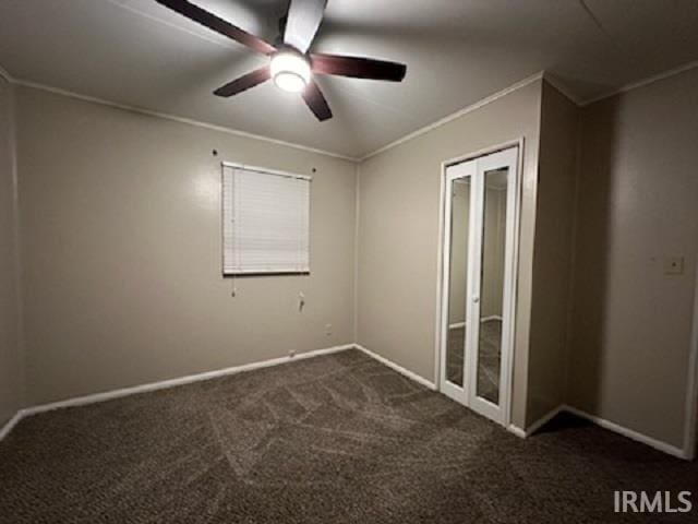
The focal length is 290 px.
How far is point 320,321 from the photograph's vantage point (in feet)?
11.9

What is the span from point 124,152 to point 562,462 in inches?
157

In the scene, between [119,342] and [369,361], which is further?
[369,361]

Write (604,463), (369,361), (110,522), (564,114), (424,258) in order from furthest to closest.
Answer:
(369,361), (424,258), (564,114), (604,463), (110,522)

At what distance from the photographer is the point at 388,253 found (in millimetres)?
3342

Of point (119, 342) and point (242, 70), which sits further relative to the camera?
point (119, 342)

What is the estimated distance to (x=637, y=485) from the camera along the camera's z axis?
165 cm

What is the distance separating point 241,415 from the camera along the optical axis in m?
2.31

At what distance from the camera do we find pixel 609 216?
2199 millimetres

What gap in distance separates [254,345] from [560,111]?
11.3 feet

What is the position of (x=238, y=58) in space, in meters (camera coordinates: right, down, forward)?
(-0.70, -1.29, 1.85)

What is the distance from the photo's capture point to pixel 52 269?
7.50 feet

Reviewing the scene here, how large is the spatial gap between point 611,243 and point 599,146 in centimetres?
76

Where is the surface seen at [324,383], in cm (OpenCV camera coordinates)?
(-24, 120, 286)

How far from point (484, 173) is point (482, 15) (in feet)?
3.61

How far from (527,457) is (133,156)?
3.78 meters

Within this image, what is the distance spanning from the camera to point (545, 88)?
6.48ft

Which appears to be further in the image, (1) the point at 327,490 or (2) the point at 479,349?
(2) the point at 479,349

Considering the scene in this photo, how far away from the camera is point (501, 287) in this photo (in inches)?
87.8

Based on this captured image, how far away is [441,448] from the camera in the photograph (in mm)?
1949

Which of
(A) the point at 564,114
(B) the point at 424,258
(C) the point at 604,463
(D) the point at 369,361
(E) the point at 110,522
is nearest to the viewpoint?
(E) the point at 110,522

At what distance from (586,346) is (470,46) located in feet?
7.73

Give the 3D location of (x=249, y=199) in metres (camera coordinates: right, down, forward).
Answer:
(-1.06, -0.67, 3.08)
